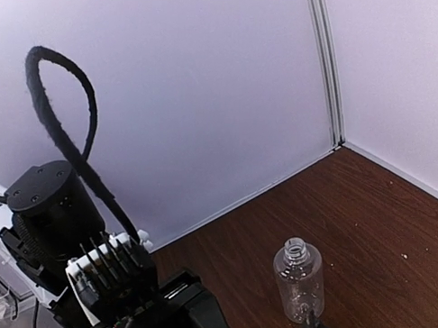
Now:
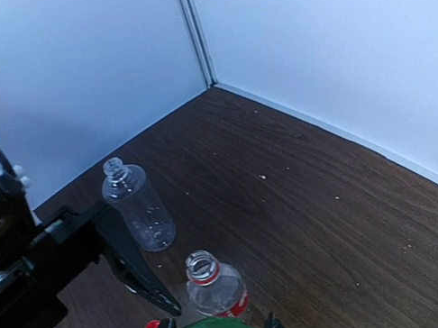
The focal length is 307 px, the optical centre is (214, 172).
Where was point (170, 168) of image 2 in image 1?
[311, 235]
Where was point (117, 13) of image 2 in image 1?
[263, 61]
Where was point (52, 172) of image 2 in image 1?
[176, 217]
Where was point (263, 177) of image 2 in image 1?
[405, 256]
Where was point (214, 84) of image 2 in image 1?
[343, 143]
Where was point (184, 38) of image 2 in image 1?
[320, 93]
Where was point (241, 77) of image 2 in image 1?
[375, 143]
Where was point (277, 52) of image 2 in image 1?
[421, 127]
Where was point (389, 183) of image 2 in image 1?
out of view
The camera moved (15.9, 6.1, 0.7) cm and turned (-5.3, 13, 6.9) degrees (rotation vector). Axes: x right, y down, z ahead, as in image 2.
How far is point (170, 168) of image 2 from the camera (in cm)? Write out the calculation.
Same point in image 1: (311, 235)
Lens distortion: too large to triangulate
Estimated depth ≈ 62.9 cm
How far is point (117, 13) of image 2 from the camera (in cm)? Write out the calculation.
Same point in image 1: (263, 61)
Lens distortion: too large to triangulate
Estimated depth ≈ 64.0 cm
